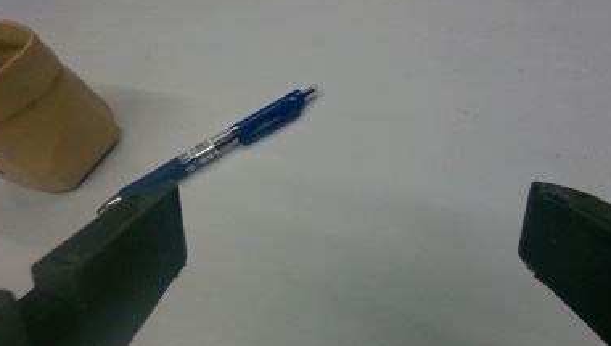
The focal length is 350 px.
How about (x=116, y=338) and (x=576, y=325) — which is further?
(x=576, y=325)

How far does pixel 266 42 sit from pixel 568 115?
21.1 cm

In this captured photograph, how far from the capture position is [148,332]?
0.162m

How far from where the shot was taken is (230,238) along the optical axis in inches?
7.17

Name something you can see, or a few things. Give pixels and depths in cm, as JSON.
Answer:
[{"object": "blue pen", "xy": [221, 145], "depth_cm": 21.2}, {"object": "small tan cup", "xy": [34, 115], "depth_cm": 18.6}]

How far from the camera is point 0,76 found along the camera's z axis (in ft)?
0.551

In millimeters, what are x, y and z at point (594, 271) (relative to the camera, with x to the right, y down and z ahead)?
(58, 20, 67)

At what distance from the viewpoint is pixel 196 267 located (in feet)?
0.578

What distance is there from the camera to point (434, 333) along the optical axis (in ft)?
0.458

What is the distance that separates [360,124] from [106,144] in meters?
0.163

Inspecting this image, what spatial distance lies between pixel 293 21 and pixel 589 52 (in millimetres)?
209

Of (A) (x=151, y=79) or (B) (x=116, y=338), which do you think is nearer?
(B) (x=116, y=338)

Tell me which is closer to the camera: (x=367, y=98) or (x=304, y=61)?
(x=367, y=98)

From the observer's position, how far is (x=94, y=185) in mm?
222

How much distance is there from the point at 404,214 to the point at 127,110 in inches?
8.31

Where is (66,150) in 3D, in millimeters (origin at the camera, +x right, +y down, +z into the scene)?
(-138, -13, 206)

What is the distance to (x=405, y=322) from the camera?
14.4 centimetres

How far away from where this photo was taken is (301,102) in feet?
0.726
